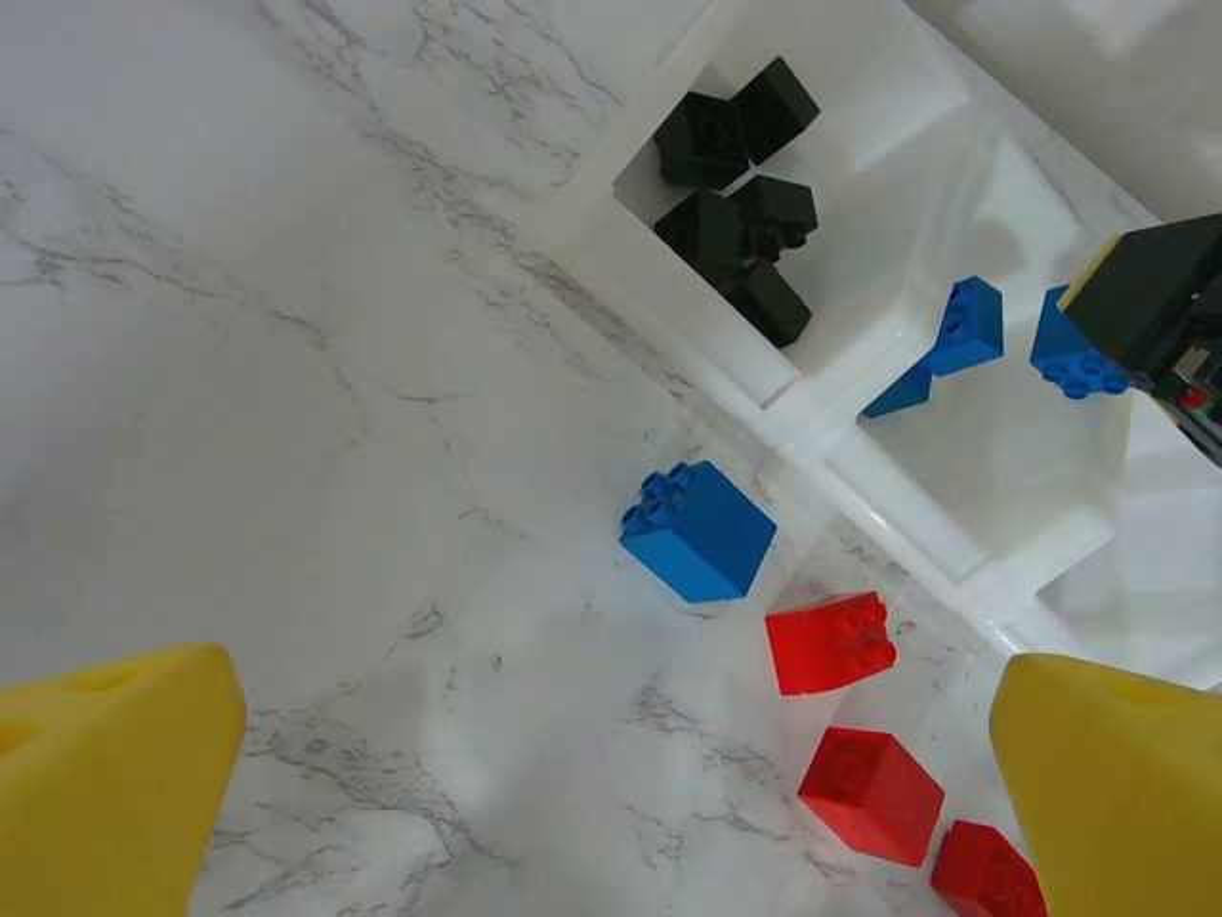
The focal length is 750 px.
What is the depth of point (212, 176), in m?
0.223
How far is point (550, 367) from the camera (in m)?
0.272
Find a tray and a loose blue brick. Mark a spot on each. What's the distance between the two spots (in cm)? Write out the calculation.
Tray: at (842, 411), depth ≈ 27.4 cm
Loose blue brick: at (697, 530), depth ≈ 25.1 cm
Offset in the image plane ≈ 6.9 cm
Depth offset = 27.4 - 25.1 = 2.3 cm
Straight-line distance = sqrt(offset in the image plane^2 + depth offset^2) = sqrt(6.9^2 + 2.3^2) = 7.3 cm
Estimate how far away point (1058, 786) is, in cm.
8.2
